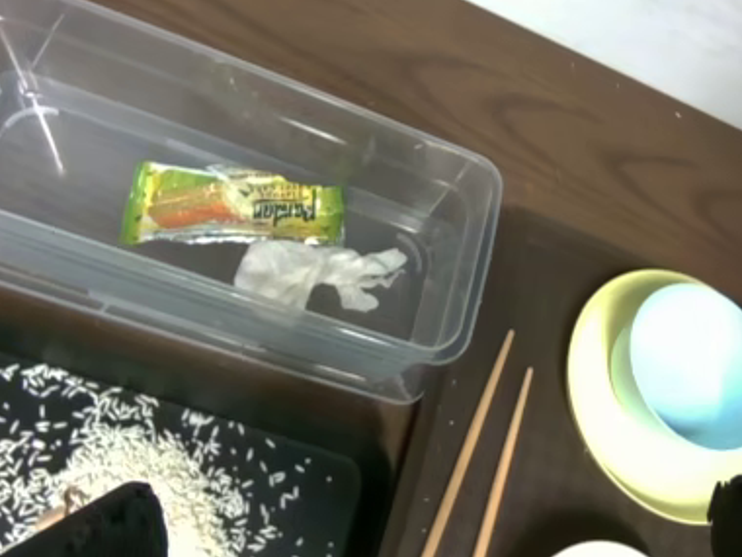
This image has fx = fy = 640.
Prompt: longest dimension the yellow-green snack wrapper
I need it in centimetres.
Response: 13 cm

Prompt: please estimate depth for the white napkin
I need it in centimetres.
Response: 39 cm

